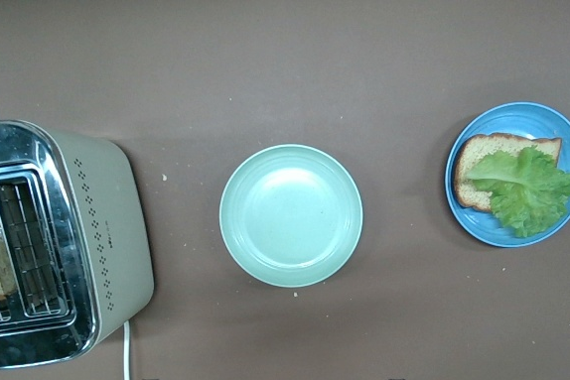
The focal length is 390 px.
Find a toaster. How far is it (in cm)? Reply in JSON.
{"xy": [60, 202], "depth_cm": 37.1}
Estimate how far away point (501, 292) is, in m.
0.578
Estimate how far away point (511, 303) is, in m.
0.581
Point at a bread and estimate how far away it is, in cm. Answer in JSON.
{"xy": [479, 146], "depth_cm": 52.4}
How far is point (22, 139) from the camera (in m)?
0.360
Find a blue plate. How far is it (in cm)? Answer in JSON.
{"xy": [527, 119], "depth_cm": 53.4}
